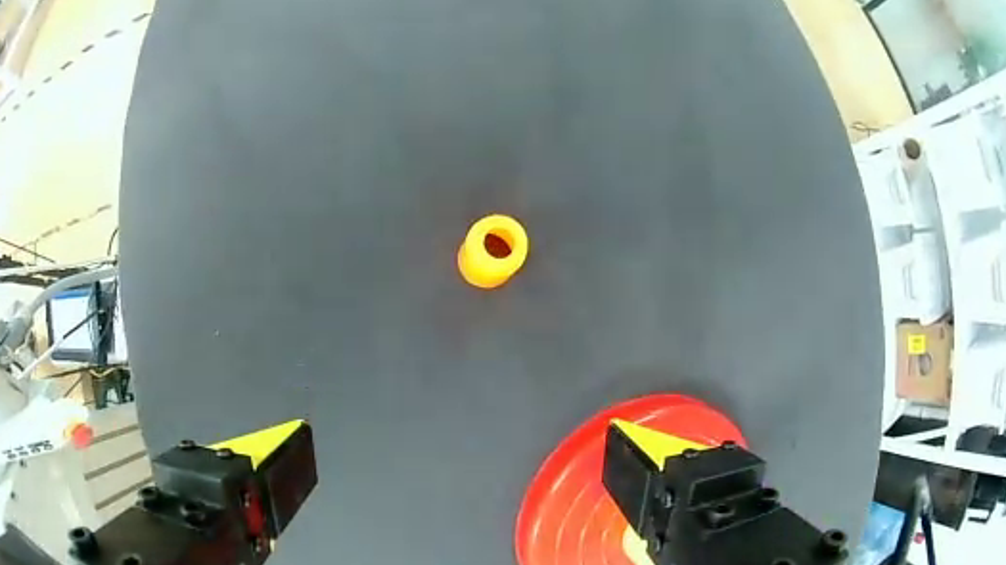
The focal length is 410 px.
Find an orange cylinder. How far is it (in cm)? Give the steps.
Position in the image: (493, 249)
Edges: (469, 229), (513, 272)
Apparent size = sqrt((513 - 469)**2 + (272 - 229)**2) = 62 px
Actual size ~ 2.7 cm
Distance from the camera = focal length * actual size / apparent size = 410 * 2.7 / 62 = 17.9 cm
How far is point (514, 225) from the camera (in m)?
0.179
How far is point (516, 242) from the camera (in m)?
0.179
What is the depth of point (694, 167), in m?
0.244
